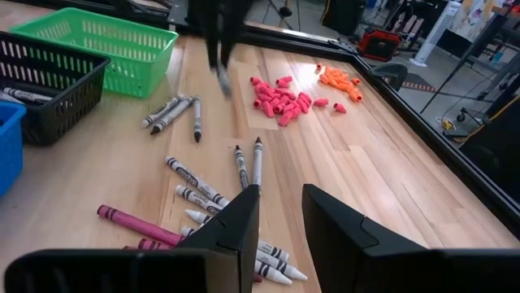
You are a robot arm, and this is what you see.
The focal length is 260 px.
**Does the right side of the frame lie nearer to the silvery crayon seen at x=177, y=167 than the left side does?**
No.

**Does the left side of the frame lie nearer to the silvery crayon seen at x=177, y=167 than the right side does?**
Yes.

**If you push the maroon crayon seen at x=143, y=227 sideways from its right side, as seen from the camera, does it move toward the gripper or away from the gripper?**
Away from the gripper.

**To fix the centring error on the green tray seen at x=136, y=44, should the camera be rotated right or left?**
Left.

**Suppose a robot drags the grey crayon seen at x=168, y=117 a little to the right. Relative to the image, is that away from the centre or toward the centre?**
Toward the centre.

